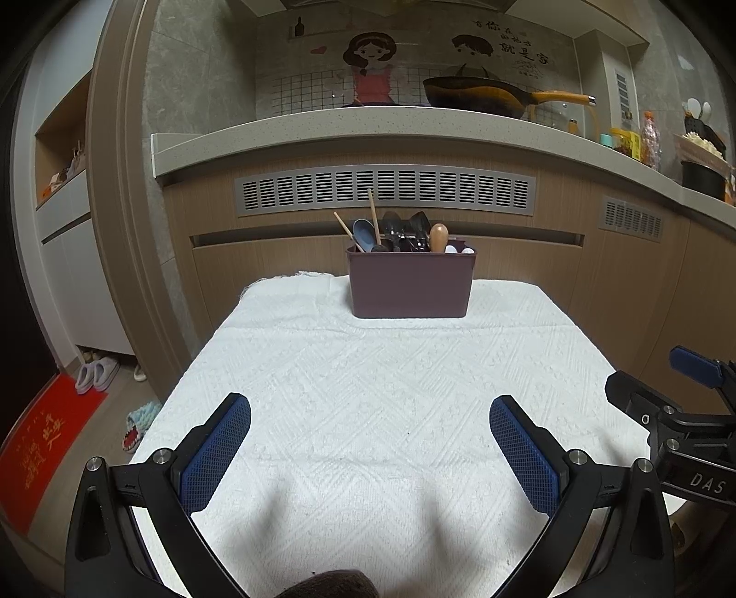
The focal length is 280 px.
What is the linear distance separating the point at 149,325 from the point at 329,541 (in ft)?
1.906

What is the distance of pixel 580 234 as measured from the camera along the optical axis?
1.553 feet

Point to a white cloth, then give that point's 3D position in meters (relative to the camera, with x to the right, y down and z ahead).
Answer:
(368, 391), at (0.000, 0.085, 0.291)

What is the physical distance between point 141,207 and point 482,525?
697 millimetres

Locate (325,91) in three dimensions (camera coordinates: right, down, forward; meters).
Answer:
(-0.158, -0.797, 0.795)

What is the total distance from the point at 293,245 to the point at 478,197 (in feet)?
1.190

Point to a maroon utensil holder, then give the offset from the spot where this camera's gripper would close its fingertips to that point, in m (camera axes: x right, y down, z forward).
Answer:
(411, 285), offset (0.060, -0.070, 0.269)

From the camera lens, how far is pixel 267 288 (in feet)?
1.704

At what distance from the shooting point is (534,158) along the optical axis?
0.410 m

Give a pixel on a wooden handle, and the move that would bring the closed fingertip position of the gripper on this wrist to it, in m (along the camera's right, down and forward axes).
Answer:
(438,237), offset (0.105, -0.145, 0.276)

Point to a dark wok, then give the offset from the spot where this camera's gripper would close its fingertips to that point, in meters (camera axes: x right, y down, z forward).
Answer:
[479,94], offset (0.267, -0.557, 0.368)

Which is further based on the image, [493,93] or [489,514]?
[493,93]

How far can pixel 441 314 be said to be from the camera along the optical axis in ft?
1.379

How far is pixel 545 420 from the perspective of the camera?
233 millimetres

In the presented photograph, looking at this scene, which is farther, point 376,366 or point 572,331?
point 572,331

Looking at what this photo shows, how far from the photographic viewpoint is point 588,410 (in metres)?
0.231

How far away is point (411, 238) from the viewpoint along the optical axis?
424mm

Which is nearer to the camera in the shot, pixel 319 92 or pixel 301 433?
pixel 301 433

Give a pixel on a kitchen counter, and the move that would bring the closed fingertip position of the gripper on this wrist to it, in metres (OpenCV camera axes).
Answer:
[368, 122], offset (0.000, -0.343, 0.260)

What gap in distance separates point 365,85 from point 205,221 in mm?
756

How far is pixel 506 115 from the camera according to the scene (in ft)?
1.788

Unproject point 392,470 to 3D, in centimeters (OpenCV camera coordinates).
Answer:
(1.9, 13.1, 20.5)

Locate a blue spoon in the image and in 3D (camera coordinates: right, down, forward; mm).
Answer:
(365, 232), at (-6, -121, 430)
